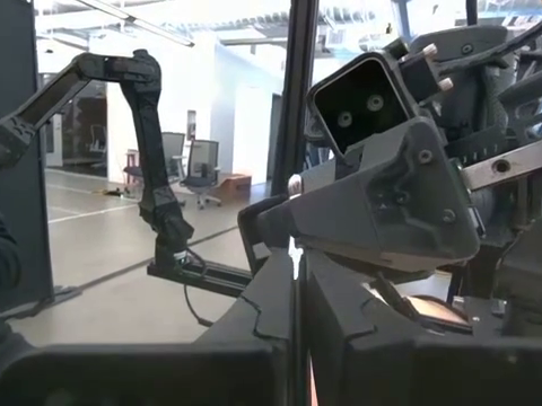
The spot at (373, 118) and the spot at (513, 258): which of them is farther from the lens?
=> the spot at (513, 258)
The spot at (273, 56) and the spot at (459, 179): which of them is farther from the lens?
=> the spot at (273, 56)
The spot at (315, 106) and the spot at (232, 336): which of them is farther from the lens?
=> the spot at (315, 106)
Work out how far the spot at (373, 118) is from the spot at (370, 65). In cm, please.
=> 2.6 cm
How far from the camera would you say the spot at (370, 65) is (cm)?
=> 18.2 cm
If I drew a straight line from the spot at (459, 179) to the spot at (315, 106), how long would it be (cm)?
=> 8.3 cm
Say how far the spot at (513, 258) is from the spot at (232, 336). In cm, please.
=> 54.5 cm
